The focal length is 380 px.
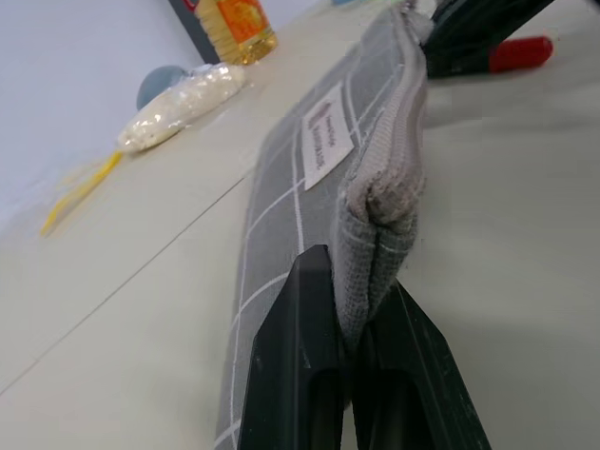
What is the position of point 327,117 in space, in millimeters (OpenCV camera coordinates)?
(11, -45, 157)

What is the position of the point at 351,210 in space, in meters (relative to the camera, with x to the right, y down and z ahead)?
(0.008, -0.002, 0.061)

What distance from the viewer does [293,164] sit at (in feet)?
0.533

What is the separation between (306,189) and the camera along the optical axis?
0.453ft

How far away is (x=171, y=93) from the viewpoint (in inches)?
18.58

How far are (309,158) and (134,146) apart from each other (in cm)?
38.8

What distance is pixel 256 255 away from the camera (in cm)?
15.2

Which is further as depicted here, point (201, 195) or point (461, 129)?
point (201, 195)

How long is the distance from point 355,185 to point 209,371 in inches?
4.92

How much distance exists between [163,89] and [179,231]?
0.299 meters

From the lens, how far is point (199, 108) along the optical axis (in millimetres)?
470

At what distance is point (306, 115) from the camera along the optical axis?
0.181 meters

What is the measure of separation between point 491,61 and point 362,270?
0.734ft

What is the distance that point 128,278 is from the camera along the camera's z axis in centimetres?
25.1

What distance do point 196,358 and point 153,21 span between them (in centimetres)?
78.4

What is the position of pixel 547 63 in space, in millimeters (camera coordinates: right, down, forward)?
(138, -90, 207)

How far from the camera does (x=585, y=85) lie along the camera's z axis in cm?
17.9

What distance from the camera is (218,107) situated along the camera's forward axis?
1.567ft

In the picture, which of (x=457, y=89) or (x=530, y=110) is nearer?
(x=530, y=110)

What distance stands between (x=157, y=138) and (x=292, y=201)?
1.238 ft

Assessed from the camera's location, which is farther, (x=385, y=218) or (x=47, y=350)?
(x=47, y=350)

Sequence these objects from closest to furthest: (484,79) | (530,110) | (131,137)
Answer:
(530,110)
(484,79)
(131,137)

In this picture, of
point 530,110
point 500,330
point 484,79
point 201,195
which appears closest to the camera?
point 500,330
